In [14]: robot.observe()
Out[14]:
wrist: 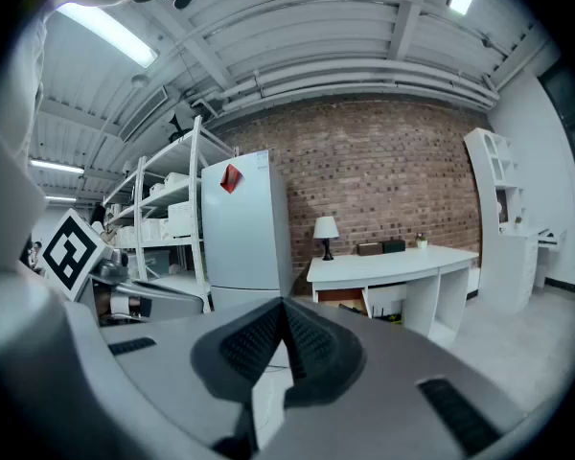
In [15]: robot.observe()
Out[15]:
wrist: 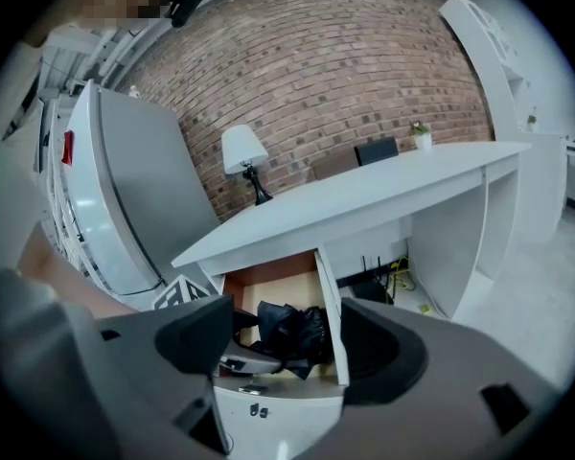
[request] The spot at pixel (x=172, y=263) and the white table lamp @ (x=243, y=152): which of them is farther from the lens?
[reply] The white table lamp @ (x=243, y=152).
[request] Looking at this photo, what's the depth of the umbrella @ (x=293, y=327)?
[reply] Approx. 0.3 m.
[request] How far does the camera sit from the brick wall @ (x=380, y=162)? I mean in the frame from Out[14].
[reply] Approx. 1.2 m.
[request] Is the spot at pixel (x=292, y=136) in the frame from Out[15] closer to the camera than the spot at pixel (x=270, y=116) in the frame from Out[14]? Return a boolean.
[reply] True
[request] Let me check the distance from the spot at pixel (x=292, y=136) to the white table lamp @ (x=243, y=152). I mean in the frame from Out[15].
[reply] Approx. 0.3 m.
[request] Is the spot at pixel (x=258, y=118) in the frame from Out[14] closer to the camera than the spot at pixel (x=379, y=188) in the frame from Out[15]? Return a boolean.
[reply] False
